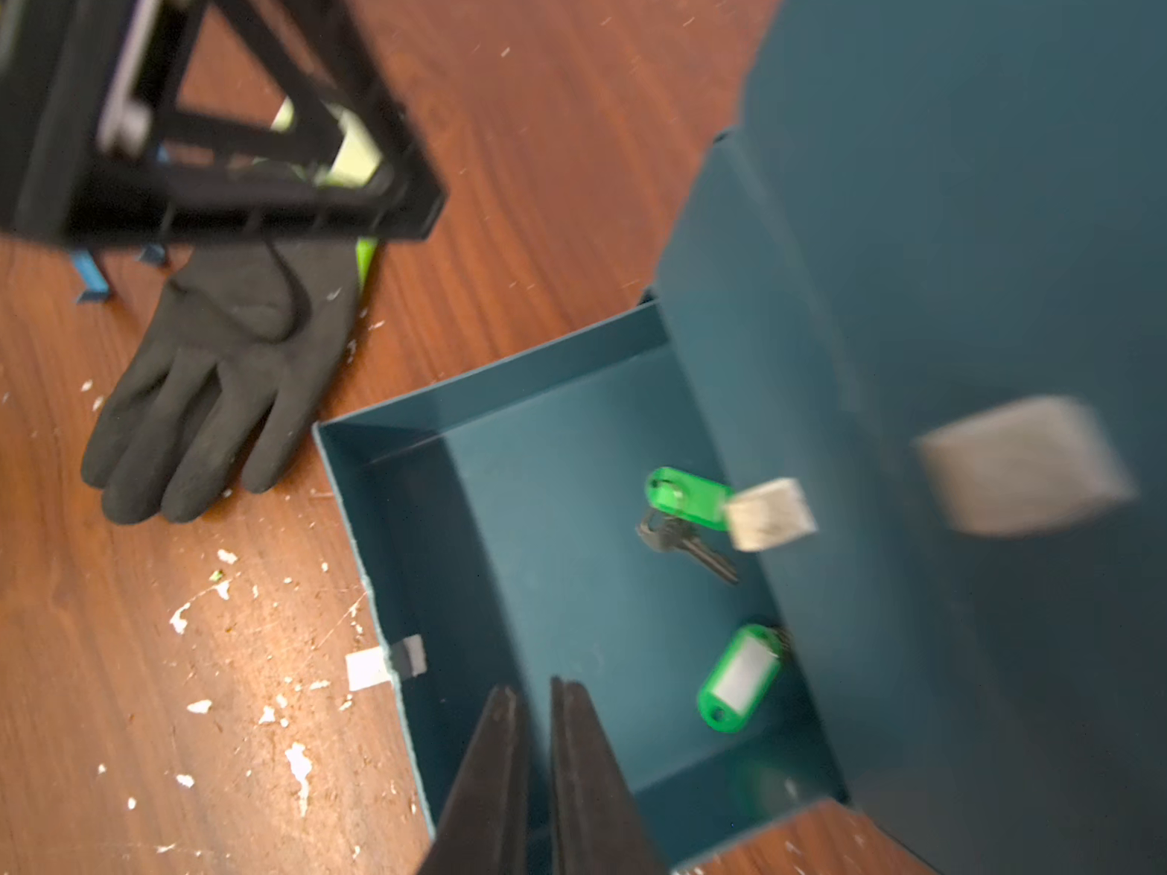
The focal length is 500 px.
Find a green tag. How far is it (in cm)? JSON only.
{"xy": [733, 690], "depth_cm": 22.9}
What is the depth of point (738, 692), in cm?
22.9
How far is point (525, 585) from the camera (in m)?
0.249
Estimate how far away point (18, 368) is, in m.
0.266
